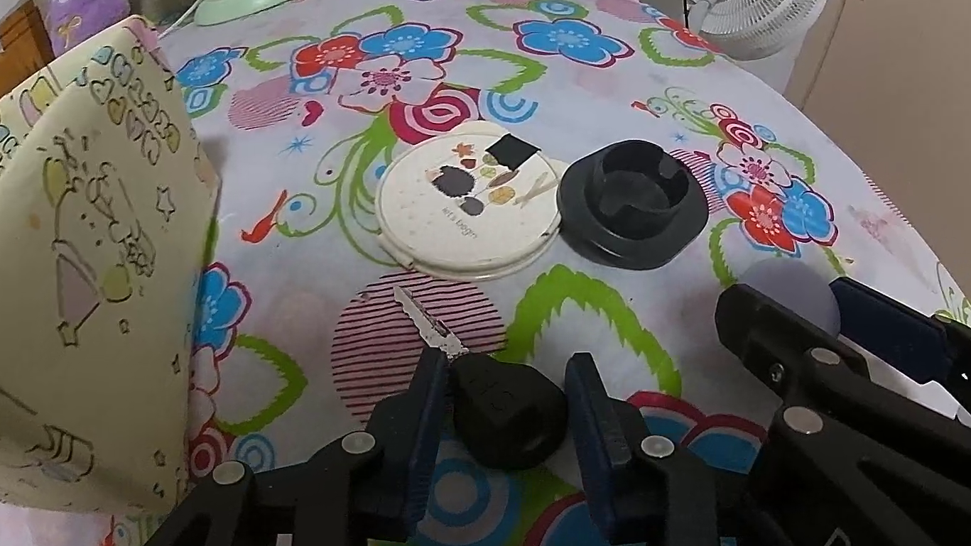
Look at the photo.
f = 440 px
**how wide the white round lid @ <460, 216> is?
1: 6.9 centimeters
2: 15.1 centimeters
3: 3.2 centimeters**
1

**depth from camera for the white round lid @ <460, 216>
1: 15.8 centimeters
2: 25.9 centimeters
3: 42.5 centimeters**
1

